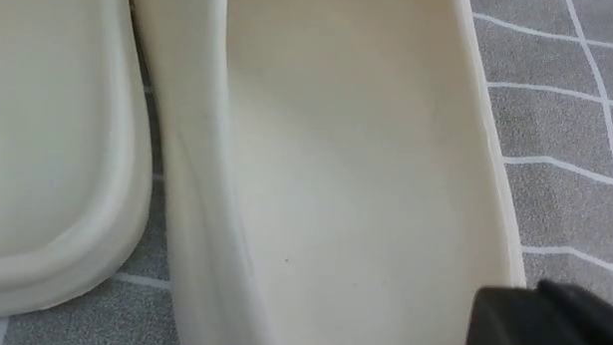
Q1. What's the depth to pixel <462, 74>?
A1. 27.5 cm

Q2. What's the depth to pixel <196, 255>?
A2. 23.1 cm

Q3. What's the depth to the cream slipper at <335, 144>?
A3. 27.5 cm

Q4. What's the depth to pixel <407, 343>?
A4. 23.5 cm

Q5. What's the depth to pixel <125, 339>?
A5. 23.2 cm

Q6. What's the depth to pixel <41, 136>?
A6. 24.6 cm

